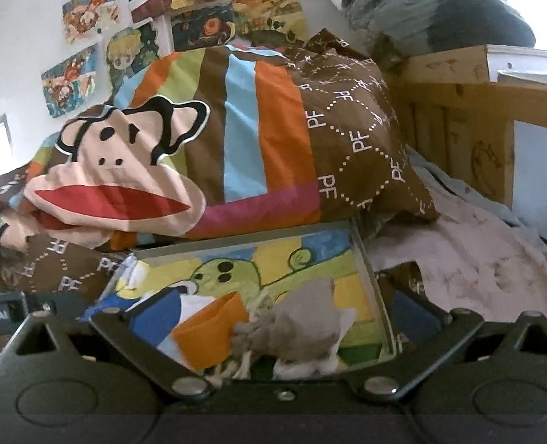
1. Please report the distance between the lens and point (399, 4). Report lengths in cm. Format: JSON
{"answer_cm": 77.8}
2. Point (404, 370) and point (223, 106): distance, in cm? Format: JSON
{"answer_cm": 56.6}
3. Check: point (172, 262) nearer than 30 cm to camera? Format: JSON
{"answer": false}
